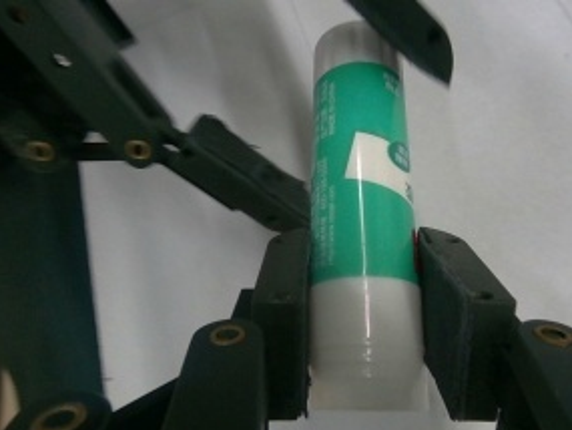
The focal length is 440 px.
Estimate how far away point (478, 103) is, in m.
0.153
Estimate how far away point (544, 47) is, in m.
0.155
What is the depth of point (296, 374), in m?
0.070
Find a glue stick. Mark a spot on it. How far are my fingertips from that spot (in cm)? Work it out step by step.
Where the fingertips would meet: pixel (358, 266), depth ~ 11.2 cm
Glue stick: pixel (364, 290), depth ~ 7.6 cm
Forward = object depth - fingertip depth = 7.6 - 11.2 = -3.6 cm
Right of the fingertips ~ -0.2 cm
Down from the fingertips ~ 0.2 cm
Straight-line distance = sqrt(forward**2 + right**2 + down**2) = sqrt((-3.6)**2 + (-0.2)**2 + 0.2**2) = 3.6 cm
